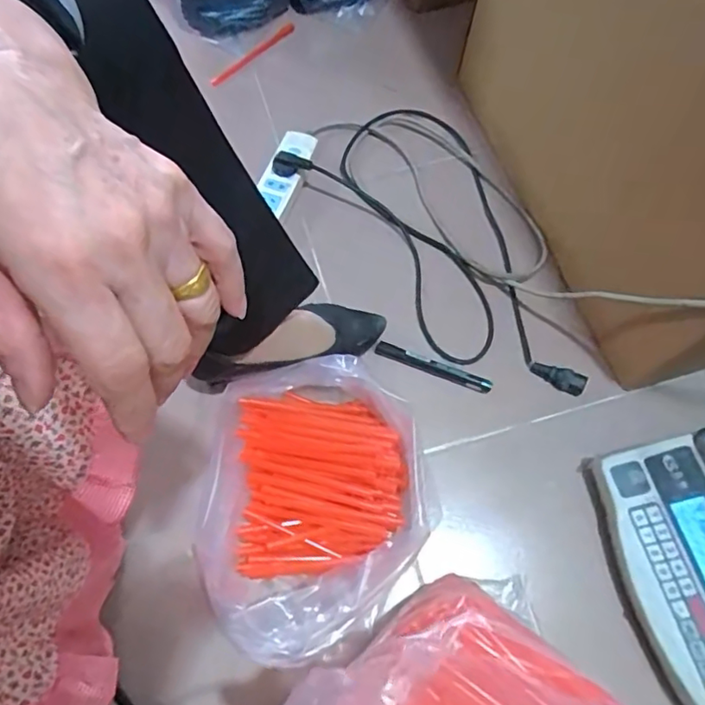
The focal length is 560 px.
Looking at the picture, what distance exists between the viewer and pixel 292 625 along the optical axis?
52.4 cm

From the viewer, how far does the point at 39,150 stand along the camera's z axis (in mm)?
174

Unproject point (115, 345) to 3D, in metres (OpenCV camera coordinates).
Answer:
(-0.077, -0.002, 0.180)

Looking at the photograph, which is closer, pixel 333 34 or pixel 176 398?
pixel 176 398

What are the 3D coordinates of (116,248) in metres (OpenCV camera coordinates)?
(-0.076, -0.033, 0.176)

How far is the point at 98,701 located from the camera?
1.564ft

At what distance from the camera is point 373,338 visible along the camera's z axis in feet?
2.28

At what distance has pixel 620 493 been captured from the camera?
24.10 inches

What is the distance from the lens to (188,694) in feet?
1.82

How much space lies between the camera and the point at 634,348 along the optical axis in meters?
0.65

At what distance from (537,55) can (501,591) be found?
1.10 m

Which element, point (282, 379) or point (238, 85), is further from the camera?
point (238, 85)

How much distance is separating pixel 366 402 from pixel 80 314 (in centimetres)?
49.1

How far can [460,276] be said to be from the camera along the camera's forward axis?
0.76m

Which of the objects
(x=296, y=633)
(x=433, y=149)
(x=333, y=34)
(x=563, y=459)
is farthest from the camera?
(x=333, y=34)

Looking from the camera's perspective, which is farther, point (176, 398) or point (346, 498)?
point (176, 398)

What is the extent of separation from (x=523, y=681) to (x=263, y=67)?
1002 mm

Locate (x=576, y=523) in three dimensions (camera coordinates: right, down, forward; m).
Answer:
(0.242, 0.183, 0.632)

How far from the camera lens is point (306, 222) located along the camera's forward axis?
79.9cm

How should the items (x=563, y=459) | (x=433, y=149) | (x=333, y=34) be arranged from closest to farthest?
(x=563, y=459), (x=433, y=149), (x=333, y=34)

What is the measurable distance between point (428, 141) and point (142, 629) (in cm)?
73.0

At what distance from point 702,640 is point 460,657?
25.0cm

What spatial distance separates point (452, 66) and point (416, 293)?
0.73m
